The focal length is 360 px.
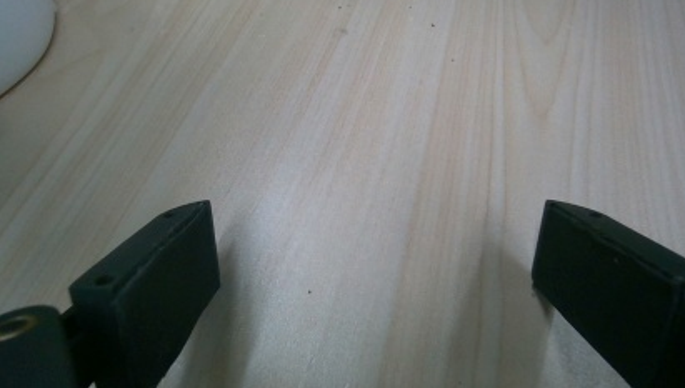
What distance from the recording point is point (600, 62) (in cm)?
14.0

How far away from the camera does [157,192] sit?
110 millimetres

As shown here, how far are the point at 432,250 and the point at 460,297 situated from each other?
0.014 meters

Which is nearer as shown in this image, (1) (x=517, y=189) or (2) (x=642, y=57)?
(1) (x=517, y=189)

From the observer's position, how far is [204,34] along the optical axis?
0.474 ft

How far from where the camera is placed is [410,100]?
12.9 cm

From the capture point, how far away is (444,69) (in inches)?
5.39

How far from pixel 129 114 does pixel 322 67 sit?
71 millimetres

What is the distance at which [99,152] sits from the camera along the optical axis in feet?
0.384

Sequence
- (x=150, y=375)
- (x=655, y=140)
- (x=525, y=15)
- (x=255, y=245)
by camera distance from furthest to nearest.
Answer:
1. (x=525, y=15)
2. (x=655, y=140)
3. (x=255, y=245)
4. (x=150, y=375)

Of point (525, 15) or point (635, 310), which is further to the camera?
point (525, 15)

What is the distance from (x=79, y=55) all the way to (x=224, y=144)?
75 millimetres

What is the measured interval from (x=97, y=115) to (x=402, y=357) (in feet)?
0.412

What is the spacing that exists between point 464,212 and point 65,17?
0.175m

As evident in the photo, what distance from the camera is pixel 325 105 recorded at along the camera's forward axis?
12.8 cm

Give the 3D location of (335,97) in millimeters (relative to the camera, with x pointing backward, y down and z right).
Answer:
(-130, -35, -2)

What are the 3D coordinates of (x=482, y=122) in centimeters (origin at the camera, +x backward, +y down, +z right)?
(-12.5, -2.5, 4.8)

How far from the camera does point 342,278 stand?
9.9 centimetres

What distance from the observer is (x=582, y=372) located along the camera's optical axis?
0.088 m

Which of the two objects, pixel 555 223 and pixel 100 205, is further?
pixel 100 205

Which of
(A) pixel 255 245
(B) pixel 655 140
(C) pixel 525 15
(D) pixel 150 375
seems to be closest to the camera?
(D) pixel 150 375

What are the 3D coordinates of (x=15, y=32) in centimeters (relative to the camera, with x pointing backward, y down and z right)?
(-12.3, -5.5, -11.2)
